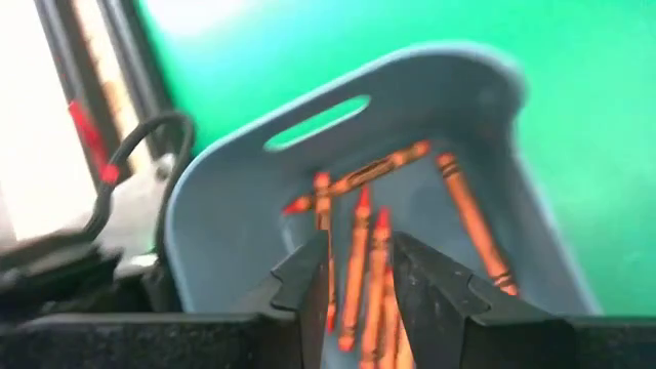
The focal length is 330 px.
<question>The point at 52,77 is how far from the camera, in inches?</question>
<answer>Approx. 10.6 inches.</answer>
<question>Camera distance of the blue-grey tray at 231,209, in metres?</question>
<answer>Approx. 0.166 metres.</answer>
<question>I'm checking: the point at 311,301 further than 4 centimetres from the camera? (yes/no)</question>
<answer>Yes.</answer>
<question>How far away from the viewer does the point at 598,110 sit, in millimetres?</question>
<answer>Approx. 161 millimetres.</answer>
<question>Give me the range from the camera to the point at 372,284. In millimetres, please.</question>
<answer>Approx. 181 millimetres.</answer>
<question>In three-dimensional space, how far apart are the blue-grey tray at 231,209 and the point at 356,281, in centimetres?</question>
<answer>Approx. 7.7 centimetres.</answer>
